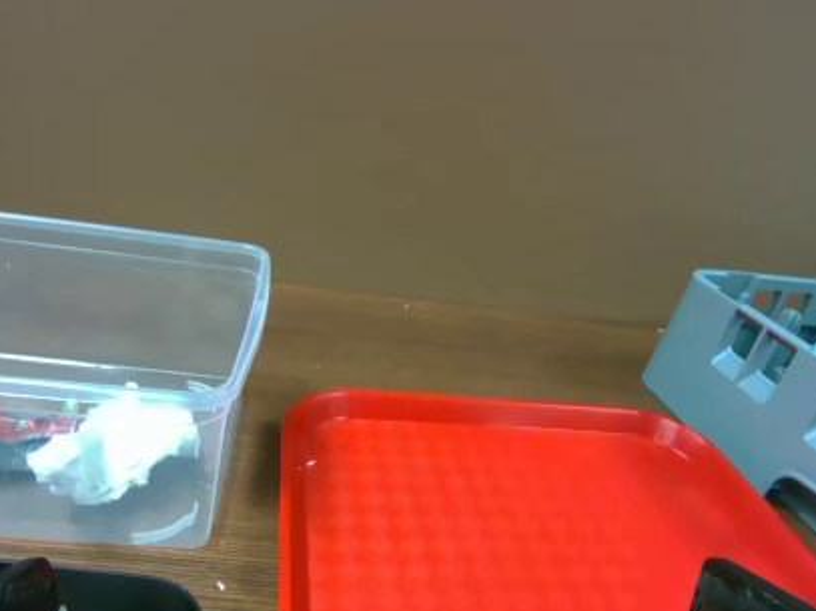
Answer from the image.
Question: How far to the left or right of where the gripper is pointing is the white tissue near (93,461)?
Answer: For the white tissue near (93,461): 121 mm to the left.

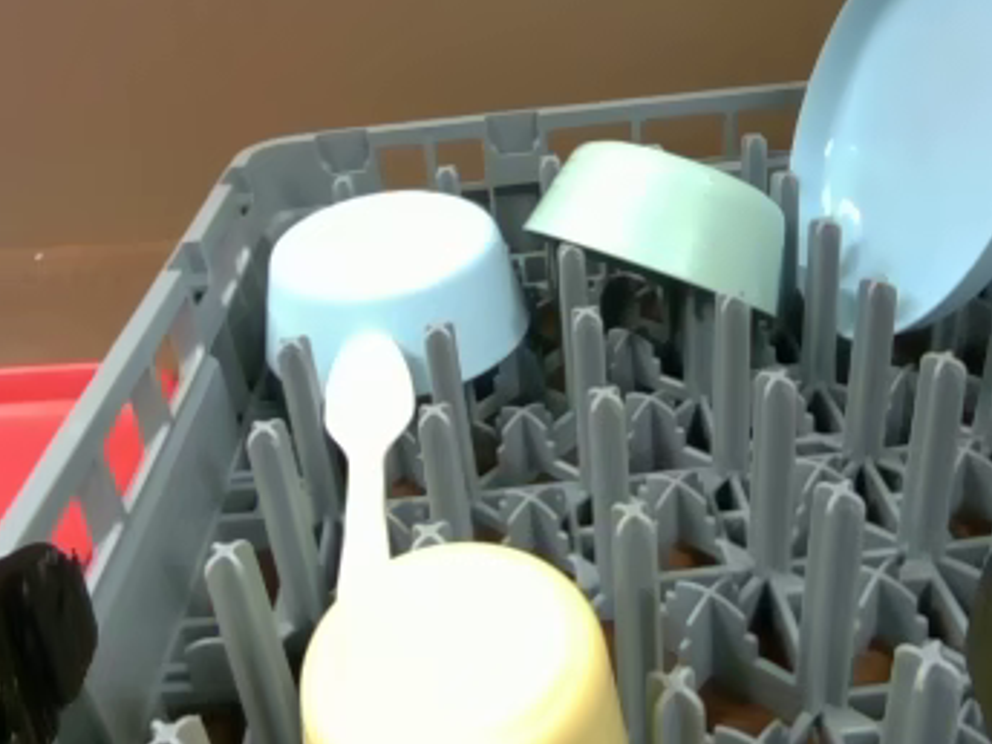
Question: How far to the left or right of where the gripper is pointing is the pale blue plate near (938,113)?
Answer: For the pale blue plate near (938,113): 180 mm to the right.

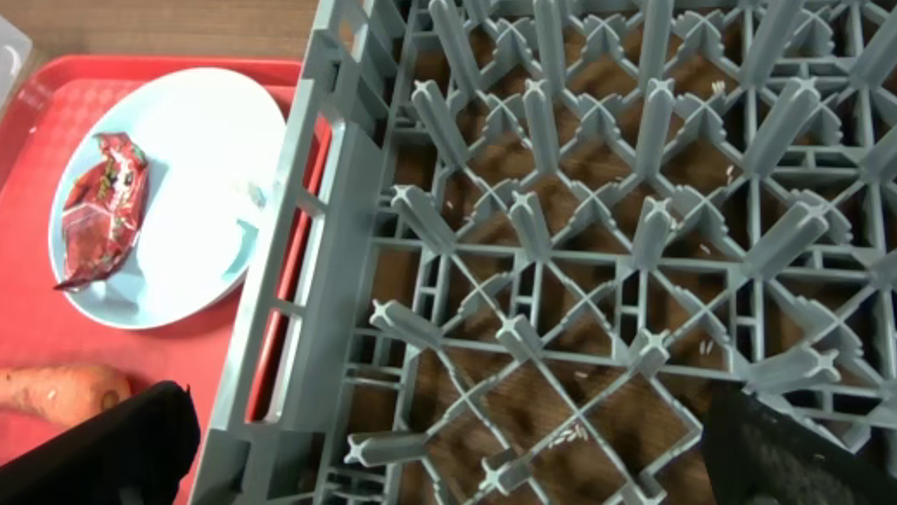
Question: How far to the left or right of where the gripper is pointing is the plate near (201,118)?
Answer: For the plate near (201,118): 177 mm to the left.

